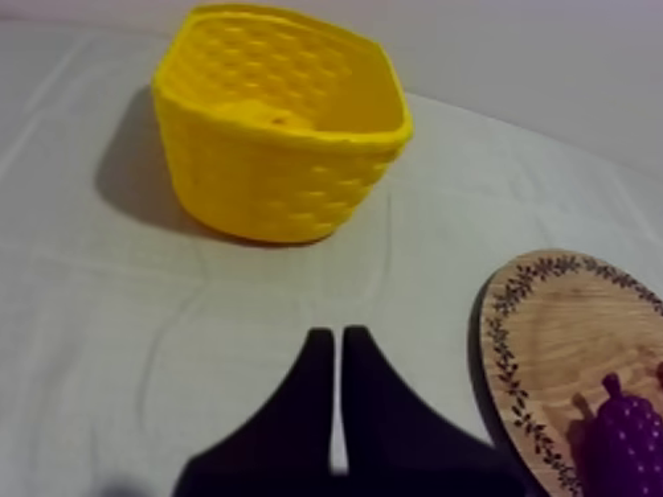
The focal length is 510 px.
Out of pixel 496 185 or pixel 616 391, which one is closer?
pixel 616 391

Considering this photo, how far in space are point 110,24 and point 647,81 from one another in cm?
83.4

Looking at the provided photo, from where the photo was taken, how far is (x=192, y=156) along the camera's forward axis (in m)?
0.338

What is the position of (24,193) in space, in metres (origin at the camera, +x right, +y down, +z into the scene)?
(-0.257, -0.046, 0.372)

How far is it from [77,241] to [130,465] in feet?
0.604

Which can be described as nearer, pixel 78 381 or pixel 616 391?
pixel 78 381

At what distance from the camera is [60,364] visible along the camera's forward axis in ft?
0.906

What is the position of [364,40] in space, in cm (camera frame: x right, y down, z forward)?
(3.2, -20.4, 47.3)

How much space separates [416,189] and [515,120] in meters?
0.311

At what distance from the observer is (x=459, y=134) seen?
663mm

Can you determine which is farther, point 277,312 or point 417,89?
point 417,89

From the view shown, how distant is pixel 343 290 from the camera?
39.5cm

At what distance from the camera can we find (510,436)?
1.040ft

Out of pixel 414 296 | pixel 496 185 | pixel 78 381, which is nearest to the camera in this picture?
pixel 78 381

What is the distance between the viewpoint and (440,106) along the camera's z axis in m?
0.709

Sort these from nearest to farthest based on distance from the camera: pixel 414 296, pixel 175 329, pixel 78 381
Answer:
pixel 78 381 < pixel 175 329 < pixel 414 296

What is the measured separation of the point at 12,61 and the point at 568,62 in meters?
0.771

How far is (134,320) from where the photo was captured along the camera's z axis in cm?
31.8

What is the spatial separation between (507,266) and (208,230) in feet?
0.871

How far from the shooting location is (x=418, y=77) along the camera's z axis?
688 millimetres

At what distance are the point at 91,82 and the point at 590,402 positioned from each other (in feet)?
1.987

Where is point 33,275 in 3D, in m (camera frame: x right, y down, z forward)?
(-0.210, 0.019, 0.317)

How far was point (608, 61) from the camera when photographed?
66.7 centimetres
